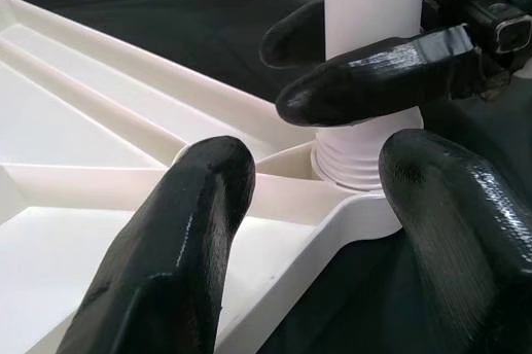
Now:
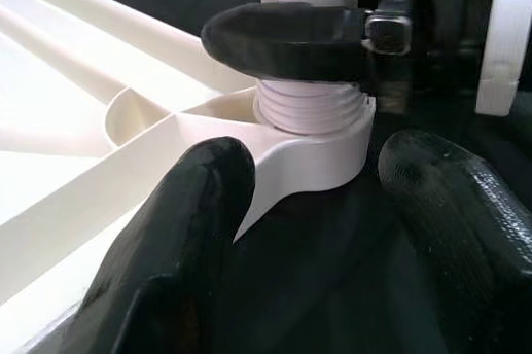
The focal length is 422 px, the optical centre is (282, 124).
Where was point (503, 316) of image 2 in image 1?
on the gripper
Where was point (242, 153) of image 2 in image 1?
on the gripper
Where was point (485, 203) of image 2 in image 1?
on the gripper
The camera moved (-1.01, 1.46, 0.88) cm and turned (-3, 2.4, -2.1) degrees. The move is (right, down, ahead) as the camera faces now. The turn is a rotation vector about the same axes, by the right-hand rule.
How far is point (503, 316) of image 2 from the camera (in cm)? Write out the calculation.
In image 1: it moves with the camera, so can't triangulate
Depth ≈ 5.8 cm
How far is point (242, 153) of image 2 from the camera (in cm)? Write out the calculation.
In image 1: it moves with the camera, so can't triangulate
Depth ≈ 9.4 cm
